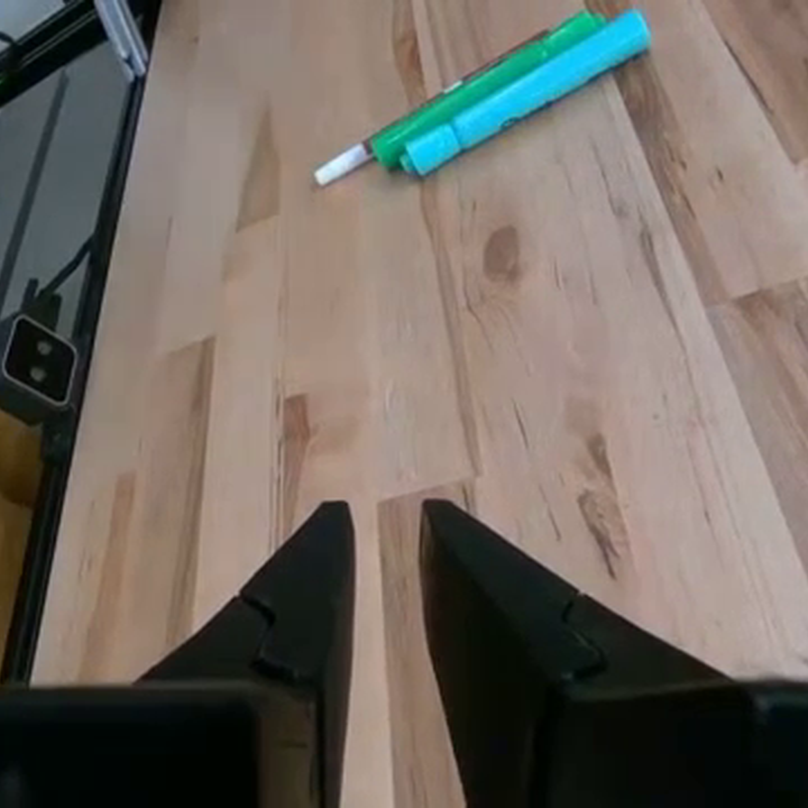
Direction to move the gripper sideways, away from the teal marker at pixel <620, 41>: left.
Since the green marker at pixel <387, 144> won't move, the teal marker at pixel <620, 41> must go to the left in the image to meet it.
